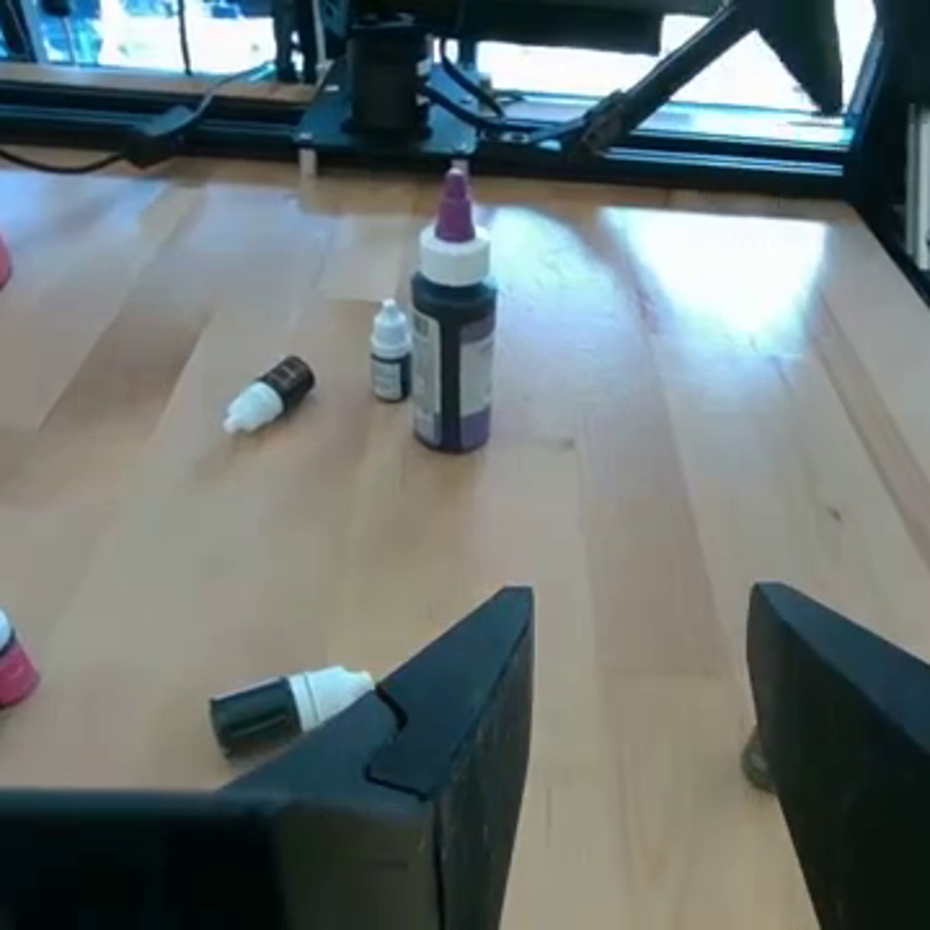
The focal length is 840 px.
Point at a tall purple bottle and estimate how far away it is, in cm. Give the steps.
Location: (455, 295)
Opposite edges: (453, 169), (453, 450)
Apparent span = 450 − 169 = 281 px
True span ≈ 11.7 cm
Depth = focal length × true span / apparent span = 840 × 11.7 / 281 = 35.0 cm
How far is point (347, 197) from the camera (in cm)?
56.7
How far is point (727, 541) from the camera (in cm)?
34.5
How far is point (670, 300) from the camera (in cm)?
49.8
